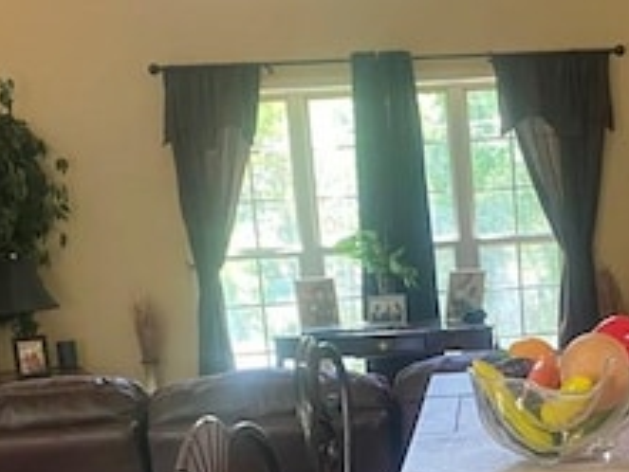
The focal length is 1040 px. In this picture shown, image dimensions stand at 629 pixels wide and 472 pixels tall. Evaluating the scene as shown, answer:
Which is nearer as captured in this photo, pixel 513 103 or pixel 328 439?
pixel 328 439

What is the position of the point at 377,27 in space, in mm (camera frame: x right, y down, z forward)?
(391, -1243, 6348)

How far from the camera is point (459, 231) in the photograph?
20.8 feet

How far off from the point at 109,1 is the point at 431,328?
2.77 metres

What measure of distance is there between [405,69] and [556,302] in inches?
66.0

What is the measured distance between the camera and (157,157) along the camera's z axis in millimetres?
6621

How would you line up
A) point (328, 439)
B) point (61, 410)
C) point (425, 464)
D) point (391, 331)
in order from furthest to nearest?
point (391, 331)
point (61, 410)
point (328, 439)
point (425, 464)

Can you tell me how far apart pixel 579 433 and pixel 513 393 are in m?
0.09

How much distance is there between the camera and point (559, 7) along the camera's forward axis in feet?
20.1

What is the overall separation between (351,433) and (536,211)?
3932 mm

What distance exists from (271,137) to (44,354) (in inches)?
72.7

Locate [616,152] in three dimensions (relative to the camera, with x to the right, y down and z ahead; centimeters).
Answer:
(180, -51, 609)

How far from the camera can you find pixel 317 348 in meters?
2.07

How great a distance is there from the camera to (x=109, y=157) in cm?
667

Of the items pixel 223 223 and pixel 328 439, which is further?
pixel 223 223

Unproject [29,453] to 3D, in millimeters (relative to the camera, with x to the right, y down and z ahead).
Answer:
(-659, 521, 2624)

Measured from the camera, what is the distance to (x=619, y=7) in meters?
6.06

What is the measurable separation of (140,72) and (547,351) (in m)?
5.57

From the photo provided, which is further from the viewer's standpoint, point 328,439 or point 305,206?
point 305,206

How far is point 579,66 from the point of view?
603cm

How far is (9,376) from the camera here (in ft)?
21.6

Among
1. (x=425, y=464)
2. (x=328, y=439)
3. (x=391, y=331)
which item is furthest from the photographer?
(x=391, y=331)

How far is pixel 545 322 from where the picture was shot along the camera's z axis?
6328 millimetres
